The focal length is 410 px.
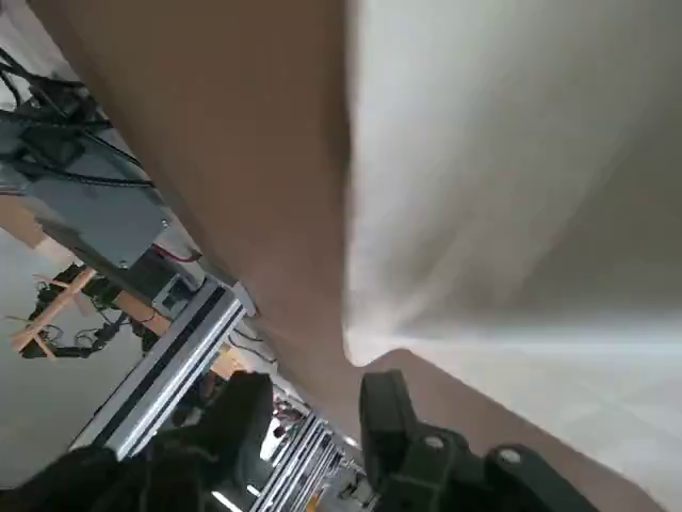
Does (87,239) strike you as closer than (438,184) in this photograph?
No

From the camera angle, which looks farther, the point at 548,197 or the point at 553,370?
the point at 553,370

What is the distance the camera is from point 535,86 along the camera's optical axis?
7.9cm

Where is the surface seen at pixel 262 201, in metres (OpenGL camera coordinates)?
(-0.039, 0.028, -0.195)

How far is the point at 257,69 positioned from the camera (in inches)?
4.70

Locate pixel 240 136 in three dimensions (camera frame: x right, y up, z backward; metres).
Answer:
(-0.040, 0.048, -0.157)

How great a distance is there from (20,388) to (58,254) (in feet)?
6.89

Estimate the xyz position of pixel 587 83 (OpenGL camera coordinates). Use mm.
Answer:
(43, 32, -73)

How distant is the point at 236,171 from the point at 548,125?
13.6 cm

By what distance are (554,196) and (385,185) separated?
5.0cm

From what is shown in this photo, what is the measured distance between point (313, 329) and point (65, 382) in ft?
9.31

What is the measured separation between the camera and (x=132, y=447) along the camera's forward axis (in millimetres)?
331

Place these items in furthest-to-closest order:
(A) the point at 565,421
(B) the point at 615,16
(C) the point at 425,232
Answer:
(A) the point at 565,421
(C) the point at 425,232
(B) the point at 615,16

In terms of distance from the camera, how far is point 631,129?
0.07m

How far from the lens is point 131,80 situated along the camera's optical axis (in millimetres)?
169

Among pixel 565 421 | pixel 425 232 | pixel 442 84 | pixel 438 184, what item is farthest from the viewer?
pixel 565 421

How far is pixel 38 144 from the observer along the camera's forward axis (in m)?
0.24

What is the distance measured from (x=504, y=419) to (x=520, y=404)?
44mm

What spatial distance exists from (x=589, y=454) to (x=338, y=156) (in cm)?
21.8

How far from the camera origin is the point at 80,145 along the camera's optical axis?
25.8 cm

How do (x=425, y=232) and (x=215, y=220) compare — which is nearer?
(x=425, y=232)

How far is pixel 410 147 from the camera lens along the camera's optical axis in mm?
110

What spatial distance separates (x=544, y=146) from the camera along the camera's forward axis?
0.09 metres
